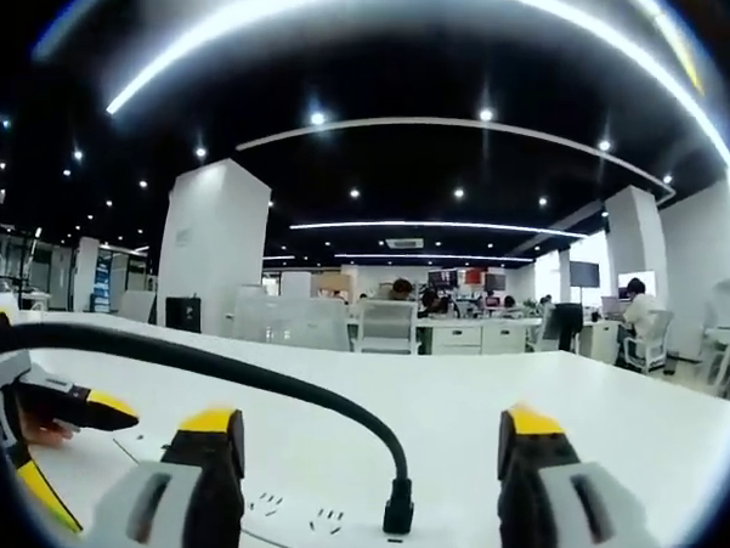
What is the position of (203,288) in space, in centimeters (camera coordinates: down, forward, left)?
(12.6, 222.2, 163.3)

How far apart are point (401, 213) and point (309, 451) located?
15.504 feet

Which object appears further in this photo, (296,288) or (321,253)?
(321,253)

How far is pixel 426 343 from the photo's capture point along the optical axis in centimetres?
198.0

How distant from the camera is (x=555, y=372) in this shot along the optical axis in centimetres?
40.3

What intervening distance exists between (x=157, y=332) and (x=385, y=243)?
4.35m

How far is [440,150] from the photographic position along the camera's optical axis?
9.642 feet

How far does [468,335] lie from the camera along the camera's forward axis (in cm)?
185.3

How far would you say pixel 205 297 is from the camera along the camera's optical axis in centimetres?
220.8

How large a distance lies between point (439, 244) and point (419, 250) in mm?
409

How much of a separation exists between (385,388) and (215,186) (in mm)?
2805

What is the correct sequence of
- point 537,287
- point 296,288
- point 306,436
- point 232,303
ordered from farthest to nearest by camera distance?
1. point 537,287
2. point 232,303
3. point 296,288
4. point 306,436

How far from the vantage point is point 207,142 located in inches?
98.30

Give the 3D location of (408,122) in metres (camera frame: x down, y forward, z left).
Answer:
(-1.464, 2.127, -0.409)

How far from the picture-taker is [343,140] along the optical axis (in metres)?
2.89

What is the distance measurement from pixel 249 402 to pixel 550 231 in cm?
563.2

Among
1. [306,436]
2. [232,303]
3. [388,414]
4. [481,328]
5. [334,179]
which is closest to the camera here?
[306,436]

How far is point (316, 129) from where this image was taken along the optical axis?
226.0 centimetres

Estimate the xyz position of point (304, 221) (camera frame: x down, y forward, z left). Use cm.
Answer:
(-104.5, 493.6, 120.5)

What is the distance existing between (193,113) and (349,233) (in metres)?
3.45

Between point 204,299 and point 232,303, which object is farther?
point 232,303

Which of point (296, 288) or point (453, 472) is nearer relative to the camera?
point (453, 472)

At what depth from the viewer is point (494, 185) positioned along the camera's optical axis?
348.0 cm
